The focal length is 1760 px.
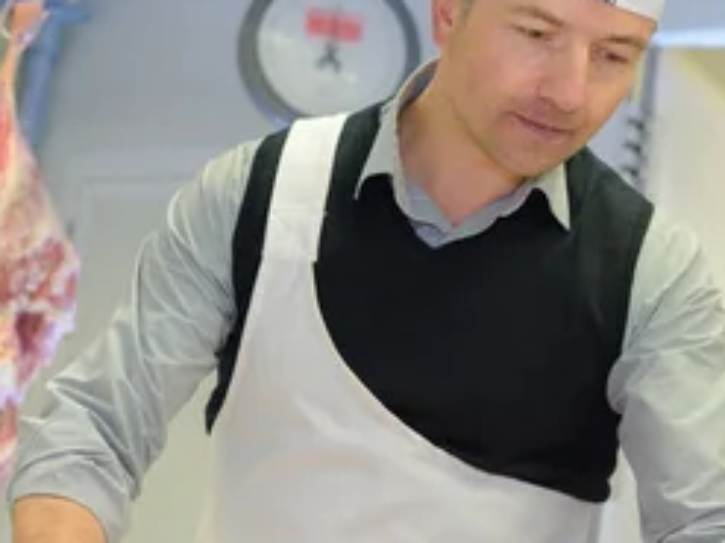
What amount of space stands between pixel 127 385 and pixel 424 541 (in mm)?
353

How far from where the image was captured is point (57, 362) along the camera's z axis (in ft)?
17.0

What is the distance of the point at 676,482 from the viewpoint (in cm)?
172

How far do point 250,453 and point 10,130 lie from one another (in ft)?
5.00

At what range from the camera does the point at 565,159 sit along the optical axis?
6.30 feet

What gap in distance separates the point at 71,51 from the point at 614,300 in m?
3.75

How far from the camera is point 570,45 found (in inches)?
71.6

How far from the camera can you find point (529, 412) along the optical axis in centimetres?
190

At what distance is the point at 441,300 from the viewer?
195cm

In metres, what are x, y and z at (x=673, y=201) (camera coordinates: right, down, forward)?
(0.74, -0.17, 4.27)

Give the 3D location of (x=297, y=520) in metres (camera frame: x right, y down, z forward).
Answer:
(-0.07, 0.27, 1.88)

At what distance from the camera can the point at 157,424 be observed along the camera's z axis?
6.06 ft

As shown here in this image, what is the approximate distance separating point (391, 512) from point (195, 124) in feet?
11.0

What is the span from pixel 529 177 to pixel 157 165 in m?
3.25

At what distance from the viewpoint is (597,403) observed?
1.92m

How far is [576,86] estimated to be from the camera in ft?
5.90

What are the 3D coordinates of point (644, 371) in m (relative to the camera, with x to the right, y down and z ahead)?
(0.29, 0.10, 1.85)

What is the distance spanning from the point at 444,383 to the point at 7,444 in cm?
149
